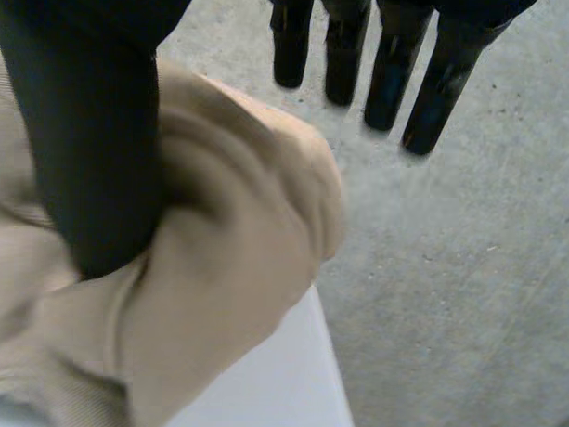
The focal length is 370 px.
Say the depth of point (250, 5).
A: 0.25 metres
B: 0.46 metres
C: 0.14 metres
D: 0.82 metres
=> B: 0.46 metres
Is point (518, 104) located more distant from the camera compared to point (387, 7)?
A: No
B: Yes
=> B: Yes
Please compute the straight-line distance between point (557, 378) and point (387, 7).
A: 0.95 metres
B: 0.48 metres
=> A: 0.95 metres
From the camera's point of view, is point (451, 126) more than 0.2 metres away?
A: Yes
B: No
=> A: Yes
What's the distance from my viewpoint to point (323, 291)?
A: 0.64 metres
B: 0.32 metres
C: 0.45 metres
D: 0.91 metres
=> A: 0.64 metres
